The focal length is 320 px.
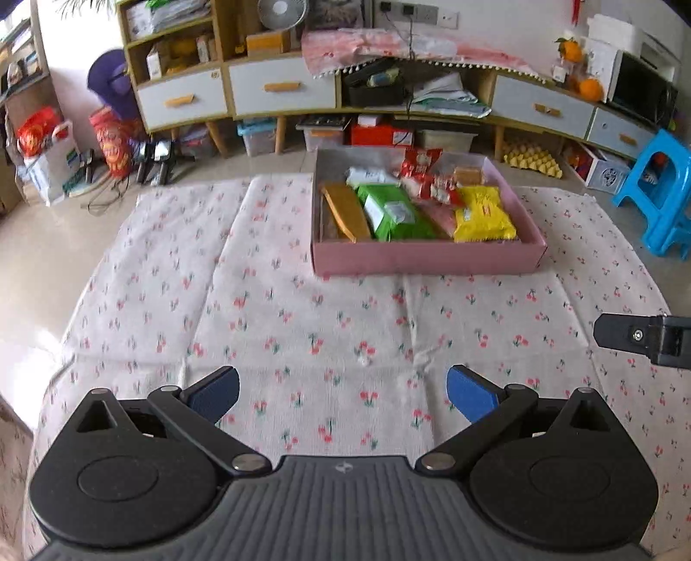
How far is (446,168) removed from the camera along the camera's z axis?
0.427m

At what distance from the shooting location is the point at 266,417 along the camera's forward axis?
0.231 m

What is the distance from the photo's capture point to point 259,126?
107.2cm

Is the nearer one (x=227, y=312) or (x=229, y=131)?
(x=227, y=312)

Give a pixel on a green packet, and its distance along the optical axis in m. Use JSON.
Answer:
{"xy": [395, 213], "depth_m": 0.305}

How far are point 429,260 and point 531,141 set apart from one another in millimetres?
1379

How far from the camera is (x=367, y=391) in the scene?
0.800ft

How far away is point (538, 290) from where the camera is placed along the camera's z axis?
1.016 feet

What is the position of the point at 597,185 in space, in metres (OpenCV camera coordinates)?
(1.143, -0.483, 1.040)

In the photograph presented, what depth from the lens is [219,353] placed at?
0.266 m

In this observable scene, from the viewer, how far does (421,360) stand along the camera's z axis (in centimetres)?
26.0

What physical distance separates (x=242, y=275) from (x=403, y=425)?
0.703 ft

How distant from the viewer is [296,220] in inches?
14.81

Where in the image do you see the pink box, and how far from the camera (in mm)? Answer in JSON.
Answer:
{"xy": [426, 258], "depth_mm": 301}

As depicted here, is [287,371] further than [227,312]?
No

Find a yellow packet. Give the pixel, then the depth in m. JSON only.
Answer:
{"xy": [483, 213], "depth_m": 0.302}

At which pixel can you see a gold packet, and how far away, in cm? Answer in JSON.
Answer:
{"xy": [345, 212], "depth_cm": 32.5}

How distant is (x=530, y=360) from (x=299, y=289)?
23.2 cm

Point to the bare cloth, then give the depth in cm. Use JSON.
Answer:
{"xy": [302, 311], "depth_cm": 29.4}

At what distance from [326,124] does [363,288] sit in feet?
3.110

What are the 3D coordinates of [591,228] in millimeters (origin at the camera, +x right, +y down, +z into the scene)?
(382, -98, 376)

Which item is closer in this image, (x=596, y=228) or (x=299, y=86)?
(x=596, y=228)
